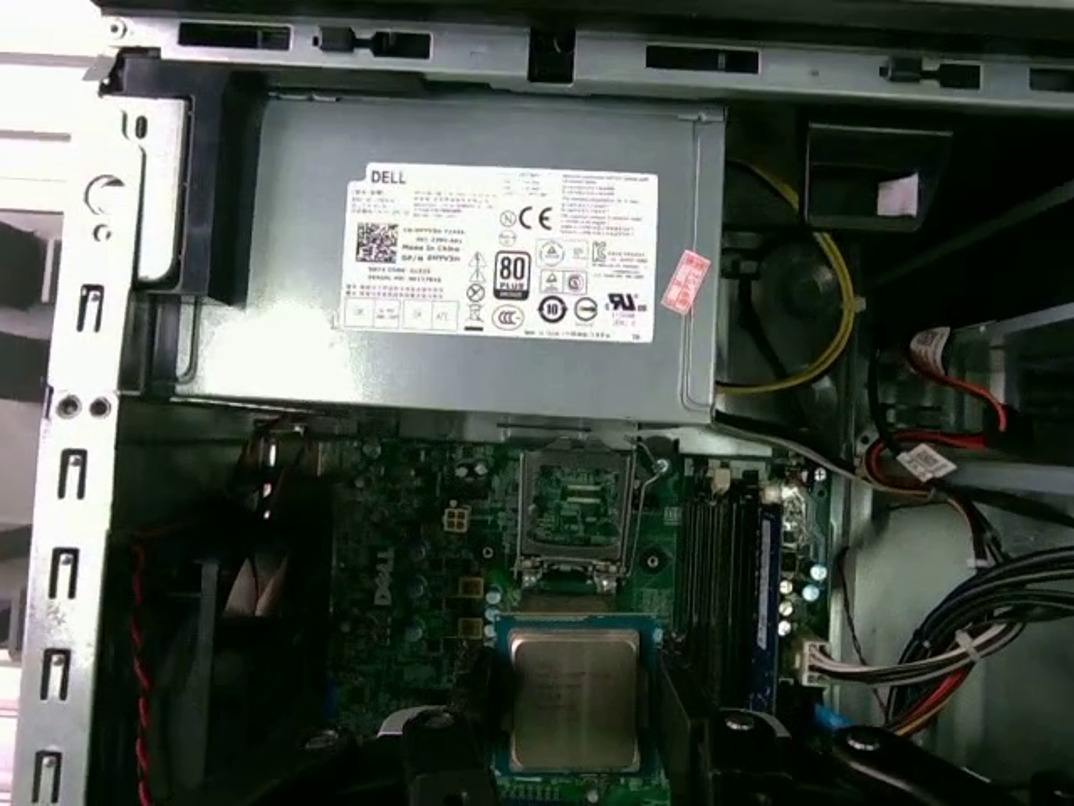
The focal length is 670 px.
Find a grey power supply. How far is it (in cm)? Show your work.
Position in the image: (464, 252)
Edges: (445, 408), (462, 98)
Size in the image = sqrt((462 - 445)**2 + (408 - 98)**2) = 310 px
Physical size ~ 7.8 cm
Distance from the camera = focal length * physical size / size in the image = 670 * 7.8 / 310 = 16.9 cm
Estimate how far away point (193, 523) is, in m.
0.186
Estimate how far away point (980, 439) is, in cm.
23.8
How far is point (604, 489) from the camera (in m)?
0.303
